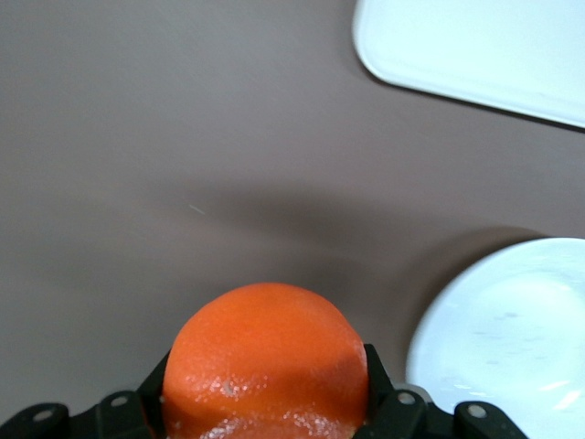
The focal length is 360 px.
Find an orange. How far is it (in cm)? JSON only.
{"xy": [267, 365], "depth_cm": 11.1}
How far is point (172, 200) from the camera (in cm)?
29.1
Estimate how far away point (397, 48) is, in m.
0.270
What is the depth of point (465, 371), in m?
0.339
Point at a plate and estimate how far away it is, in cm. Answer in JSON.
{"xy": [498, 340], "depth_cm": 33.3}
